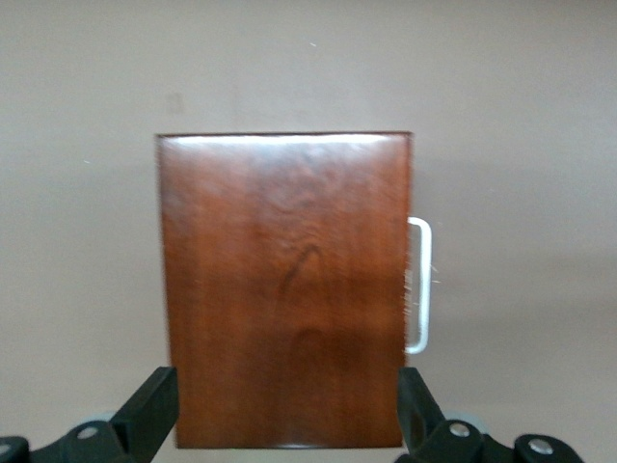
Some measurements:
> I need to know if point x=237, y=216 is closer than 870 mm to the camera.
(A) No
(B) Yes
B
> Distance of point x=548, y=370 from the lens?
(A) 153 mm
(B) 621 mm
(C) 76 mm
(D) 308 mm
B
> Estimate how far from the lens point x=132, y=18 is.
(A) 375 mm
(B) 817 mm
(C) 553 mm
C
> Which is farther out, point x=194, y=379 or point x=469, y=87?
(A) point x=194, y=379
(B) point x=469, y=87
B
> What's the depth of point x=36, y=72 in this frame?
(A) 1172 mm
(B) 564 mm
B
> Work out how far point x=488, y=72 is from the camera's viewpoint.
(A) 1154 mm
(B) 561 mm
(C) 804 mm
B
